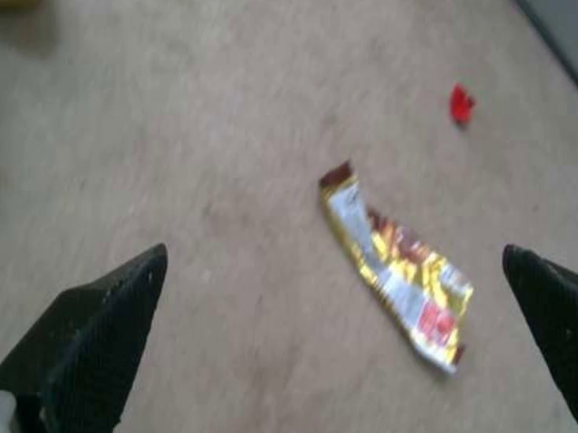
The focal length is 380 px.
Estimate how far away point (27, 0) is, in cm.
35.6
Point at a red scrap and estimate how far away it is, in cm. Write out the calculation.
Pixel: (460, 102)
Opposite edges: (456, 122), (465, 90)
Span in the image = sqrt((465 - 456)**2 + (122 - 90)**2) = 33 px
Physical span ~ 5.7 cm
Depth = focal length * physical span / span in the image = 380 * 5.7 / 33 = 65.6 cm
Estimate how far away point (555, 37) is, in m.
0.951
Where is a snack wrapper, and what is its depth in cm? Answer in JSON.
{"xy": [421, 289], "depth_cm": 41.4}
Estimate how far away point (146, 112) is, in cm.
37.4
